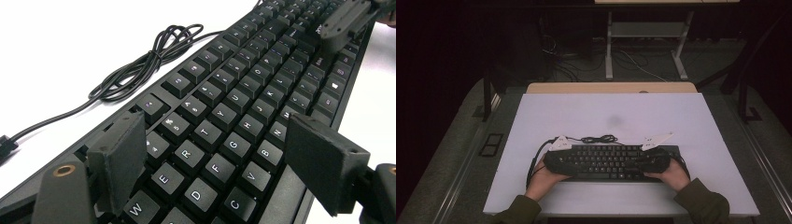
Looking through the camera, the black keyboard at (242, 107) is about 14.6 cm away.
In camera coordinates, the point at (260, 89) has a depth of 16.1 cm.
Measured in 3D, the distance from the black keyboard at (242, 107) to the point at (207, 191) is 6.5 cm.
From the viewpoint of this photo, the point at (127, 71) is 16.7 cm away.
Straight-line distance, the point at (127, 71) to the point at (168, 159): 8.7 cm.
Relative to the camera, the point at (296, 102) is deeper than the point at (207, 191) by 4.8 cm.
